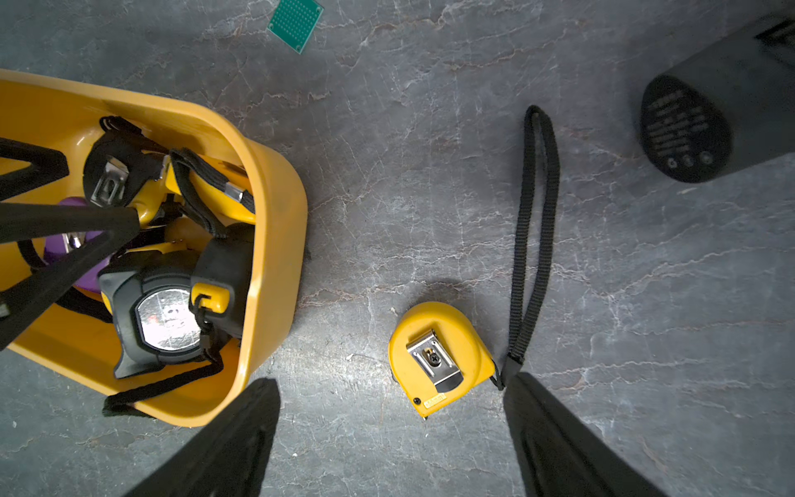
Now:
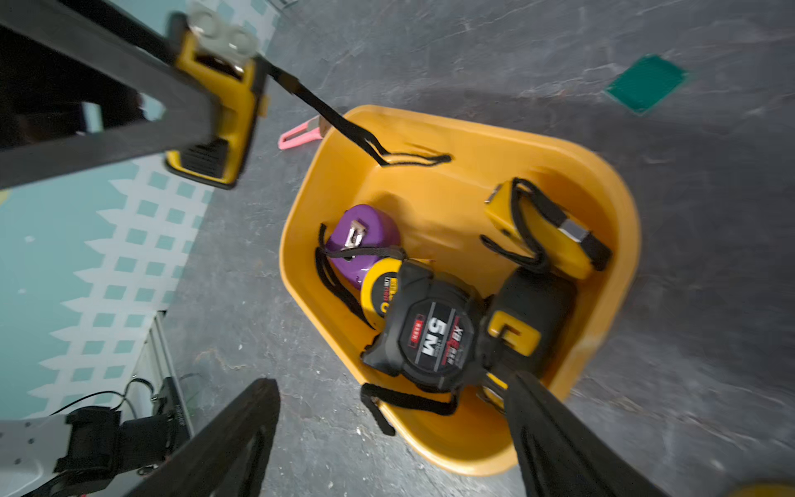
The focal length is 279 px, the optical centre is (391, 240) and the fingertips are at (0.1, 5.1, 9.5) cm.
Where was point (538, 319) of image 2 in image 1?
[228, 276]
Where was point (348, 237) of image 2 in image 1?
[65, 244]
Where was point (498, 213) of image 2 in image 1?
[174, 189]
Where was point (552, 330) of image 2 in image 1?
[243, 280]
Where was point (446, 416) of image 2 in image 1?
[217, 373]
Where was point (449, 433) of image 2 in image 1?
[211, 390]
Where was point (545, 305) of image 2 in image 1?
[234, 260]
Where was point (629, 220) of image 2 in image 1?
[253, 174]
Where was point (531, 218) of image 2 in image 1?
[201, 189]
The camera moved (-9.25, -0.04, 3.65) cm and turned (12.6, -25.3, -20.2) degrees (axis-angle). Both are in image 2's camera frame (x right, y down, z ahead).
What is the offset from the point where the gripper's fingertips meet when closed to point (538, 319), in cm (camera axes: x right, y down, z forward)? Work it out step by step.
In image 1: (228, 276)
Lens distortion: small
Corrected for the turn = (228, 276) rotated by (-12.6, 25.3, 20.2) degrees = (350, 298)
Disparity in x = 350 - 538 = -188 px
Pixels from centre = 350 - 391 = -41 px
Depth = (focal length × move right - pixels from centre × move ahead) / disparity = (279 × (-9.25) - (-41) × 3.65) / (-188) = (-2580.75 - (-149.65)) / (-188) = -2431.1 / (-188) = 12.9 cm
Right of the camera ≈ 6.8 cm
Down from the camera ≈ 3.4 cm
Offset = (right, down, depth) - fingertips = (6.8, 3.4, 12.9) - (0.1, 5.1, 9.5) = (6.7, -1.7, 3.4) cm
Between the fingers? no
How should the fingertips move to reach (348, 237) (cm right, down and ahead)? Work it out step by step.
In image 1: (65, 244)
Lens distortion: small
Corrected for the turn = (65, 244) rotated by (-12.6, 25.3, 20.2) degrees = (269, 233)
Disparity in x = 269 - 348 = -79 px
Pixels from centre = 269 - 391 = -122 px
Depth = (focal length × move right - pixels from centre × move ahead) / disparity = (279 × (-9.25) - (-122) × 3.65) / (-79) = (-2580.75 - (-445.3)) / (-79) = -2135.45 / (-79) = 27.0 cm
Right of the camera = (x - centre x) × depth / focal length = (348 - 391) × 27.0 / 279 = -4.2 cm
Down from the camera = (y - centre y) × depth / focal length = (237 - 240) × 27.0 / 279 = -0.3 cm
Offset = (right, down, depth) - fingertips = (-4.2, -0.3, 27.0) - (0.1, 5.1, 9.5) = (-4.3, -5.4, 17.5) cm
Between the fingers? no
